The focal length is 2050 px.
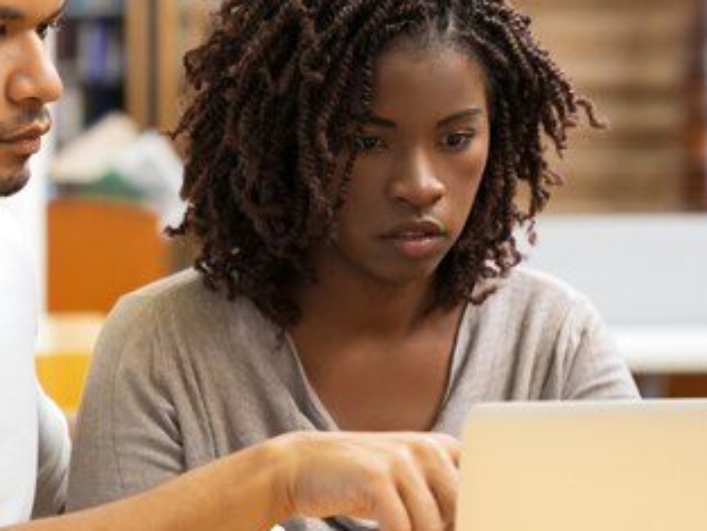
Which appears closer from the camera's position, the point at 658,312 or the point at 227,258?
the point at 227,258

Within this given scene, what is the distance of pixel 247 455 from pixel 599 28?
8754mm

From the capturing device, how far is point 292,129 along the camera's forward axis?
6.77 ft

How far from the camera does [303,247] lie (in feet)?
6.84

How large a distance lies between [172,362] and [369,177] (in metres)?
0.27

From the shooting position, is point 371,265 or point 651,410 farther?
point 371,265

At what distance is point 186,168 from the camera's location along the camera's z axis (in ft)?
7.09

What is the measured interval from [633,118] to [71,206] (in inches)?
151

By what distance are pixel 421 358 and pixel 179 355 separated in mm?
251

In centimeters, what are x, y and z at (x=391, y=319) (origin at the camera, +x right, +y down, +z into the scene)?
(4, 6, 210)

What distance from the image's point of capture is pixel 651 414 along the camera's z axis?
1453 millimetres

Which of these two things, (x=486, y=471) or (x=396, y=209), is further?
(x=396, y=209)

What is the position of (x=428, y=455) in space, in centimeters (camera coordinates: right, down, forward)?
(5, 13, 145)

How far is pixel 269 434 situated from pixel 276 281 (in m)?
0.17

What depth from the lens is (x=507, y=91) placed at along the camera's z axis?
2.15 metres

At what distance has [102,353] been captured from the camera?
204 centimetres

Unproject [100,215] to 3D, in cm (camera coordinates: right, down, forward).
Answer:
(-81, -16, 657)

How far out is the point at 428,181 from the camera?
1.94 meters

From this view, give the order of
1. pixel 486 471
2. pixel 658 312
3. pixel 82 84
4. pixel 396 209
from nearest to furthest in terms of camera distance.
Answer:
1. pixel 486 471
2. pixel 396 209
3. pixel 658 312
4. pixel 82 84

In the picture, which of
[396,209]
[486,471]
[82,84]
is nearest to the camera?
[486,471]

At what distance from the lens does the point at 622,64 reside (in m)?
9.96

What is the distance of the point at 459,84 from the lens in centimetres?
200

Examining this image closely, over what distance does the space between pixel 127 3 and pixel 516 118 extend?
27.8 ft
